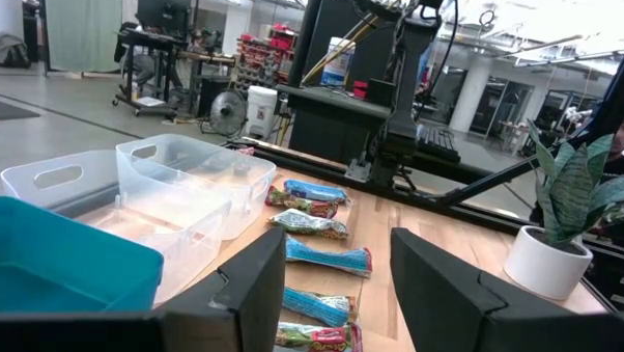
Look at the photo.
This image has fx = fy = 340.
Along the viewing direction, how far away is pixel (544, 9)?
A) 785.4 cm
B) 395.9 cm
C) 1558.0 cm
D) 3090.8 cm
B
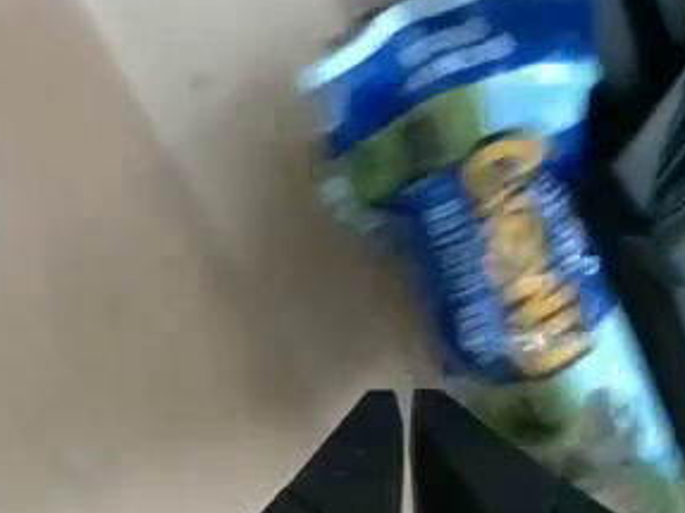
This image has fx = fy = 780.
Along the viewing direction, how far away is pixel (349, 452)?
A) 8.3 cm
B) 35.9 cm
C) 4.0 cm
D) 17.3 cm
A
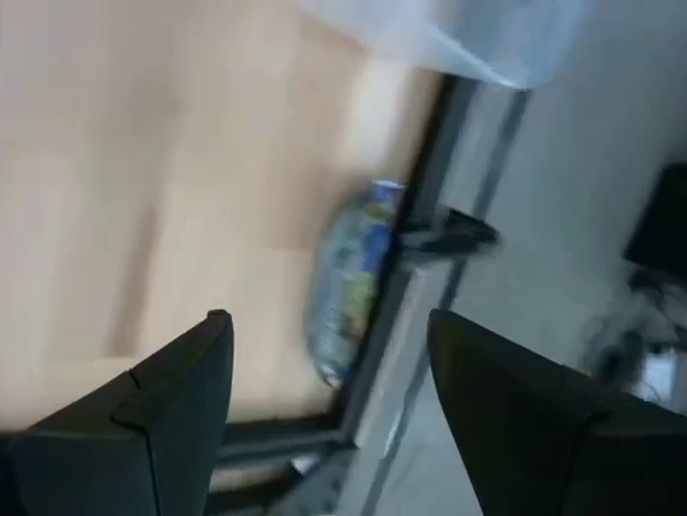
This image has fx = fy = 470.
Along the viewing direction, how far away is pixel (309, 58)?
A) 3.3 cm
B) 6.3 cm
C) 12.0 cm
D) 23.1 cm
D
